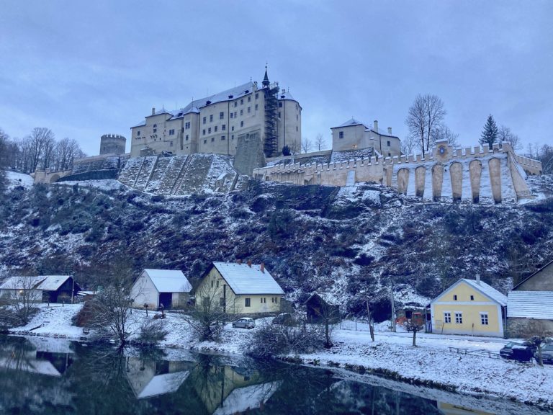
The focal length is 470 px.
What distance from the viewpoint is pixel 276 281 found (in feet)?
149

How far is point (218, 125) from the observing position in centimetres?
7931

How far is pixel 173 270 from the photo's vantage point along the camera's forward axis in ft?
158

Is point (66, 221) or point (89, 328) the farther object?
point (66, 221)

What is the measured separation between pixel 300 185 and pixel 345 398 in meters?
41.6

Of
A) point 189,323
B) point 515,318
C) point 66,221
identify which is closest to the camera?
point 515,318

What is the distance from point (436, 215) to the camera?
49.6 m

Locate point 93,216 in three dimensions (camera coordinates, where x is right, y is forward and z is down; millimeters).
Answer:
(-27241, 69125, 1338)

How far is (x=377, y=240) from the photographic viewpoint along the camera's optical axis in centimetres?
4878

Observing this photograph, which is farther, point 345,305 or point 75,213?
point 75,213

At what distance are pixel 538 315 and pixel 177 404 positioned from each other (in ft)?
71.7

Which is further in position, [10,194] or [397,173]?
[10,194]

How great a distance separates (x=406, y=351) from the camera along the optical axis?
27047 millimetres

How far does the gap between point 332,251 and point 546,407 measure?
29750 millimetres

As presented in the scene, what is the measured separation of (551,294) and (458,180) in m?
25.2

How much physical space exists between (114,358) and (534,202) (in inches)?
1644

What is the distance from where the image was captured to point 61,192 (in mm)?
76250

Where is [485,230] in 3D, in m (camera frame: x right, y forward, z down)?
(20.40, 45.34, 2.21)

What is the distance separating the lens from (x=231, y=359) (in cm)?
3102

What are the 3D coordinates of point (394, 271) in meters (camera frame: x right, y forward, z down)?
(10.90, 42.78, 5.86)

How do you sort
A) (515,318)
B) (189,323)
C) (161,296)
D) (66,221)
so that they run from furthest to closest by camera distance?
(66,221), (161,296), (189,323), (515,318)

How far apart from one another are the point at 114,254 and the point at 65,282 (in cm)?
908

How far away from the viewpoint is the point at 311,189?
60312 mm
